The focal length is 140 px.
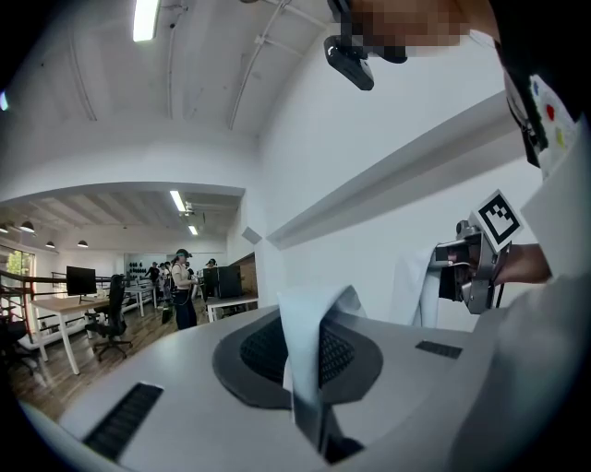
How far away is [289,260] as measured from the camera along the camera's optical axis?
4.554 ft

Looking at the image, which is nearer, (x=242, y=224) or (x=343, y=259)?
(x=343, y=259)

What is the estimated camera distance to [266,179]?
4.900ft

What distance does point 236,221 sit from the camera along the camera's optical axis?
3604 millimetres

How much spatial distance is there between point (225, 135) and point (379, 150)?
2062 mm

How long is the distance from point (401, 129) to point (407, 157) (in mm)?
116

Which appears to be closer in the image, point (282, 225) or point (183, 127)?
point (282, 225)

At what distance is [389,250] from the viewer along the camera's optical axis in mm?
572

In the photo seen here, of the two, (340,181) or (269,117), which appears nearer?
(340,181)

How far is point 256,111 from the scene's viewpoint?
1454 mm

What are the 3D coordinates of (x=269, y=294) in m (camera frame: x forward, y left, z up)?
(1.371, 0.249, -0.601)

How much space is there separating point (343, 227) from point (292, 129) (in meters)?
0.92

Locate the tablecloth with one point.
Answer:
[310,359]

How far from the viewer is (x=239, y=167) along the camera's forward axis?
1630 millimetres

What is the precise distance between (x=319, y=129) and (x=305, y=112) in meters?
0.32

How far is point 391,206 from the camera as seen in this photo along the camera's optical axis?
0.56 metres

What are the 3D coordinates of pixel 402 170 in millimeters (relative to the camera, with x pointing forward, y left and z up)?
(492, -483, 297)

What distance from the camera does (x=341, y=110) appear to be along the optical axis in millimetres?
567
